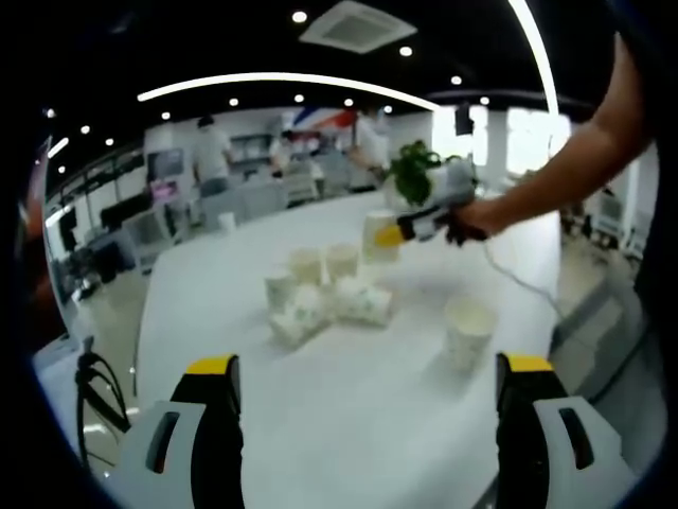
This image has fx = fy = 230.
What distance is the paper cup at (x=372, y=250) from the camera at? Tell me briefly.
38.7 centimetres, roughly.
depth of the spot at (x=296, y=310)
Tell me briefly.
About 32.2 centimetres.
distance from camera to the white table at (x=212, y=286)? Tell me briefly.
Looks like 48.1 centimetres.
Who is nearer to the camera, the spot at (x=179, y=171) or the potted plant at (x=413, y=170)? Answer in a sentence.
Pretty sure it's the potted plant at (x=413, y=170).
